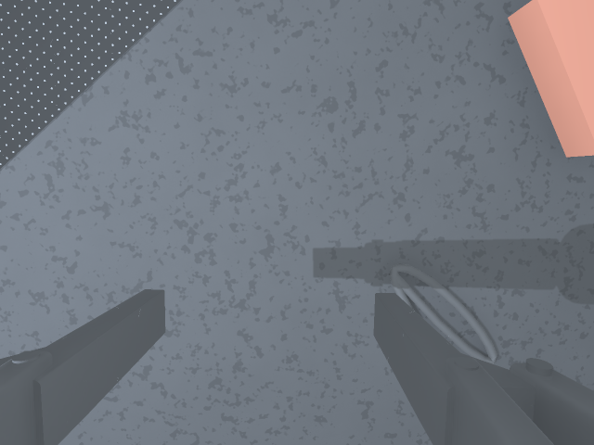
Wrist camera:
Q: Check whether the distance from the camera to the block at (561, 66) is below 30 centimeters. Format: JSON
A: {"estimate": true}
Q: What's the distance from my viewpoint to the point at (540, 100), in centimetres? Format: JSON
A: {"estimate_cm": 20.6}
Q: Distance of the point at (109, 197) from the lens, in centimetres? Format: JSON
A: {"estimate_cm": 20.7}
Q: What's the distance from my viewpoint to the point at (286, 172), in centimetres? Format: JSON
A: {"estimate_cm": 20.8}
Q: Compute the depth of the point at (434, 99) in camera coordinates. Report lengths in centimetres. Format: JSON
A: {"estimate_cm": 20.4}
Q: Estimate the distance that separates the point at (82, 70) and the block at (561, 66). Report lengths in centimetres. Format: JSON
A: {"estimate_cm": 111.2}
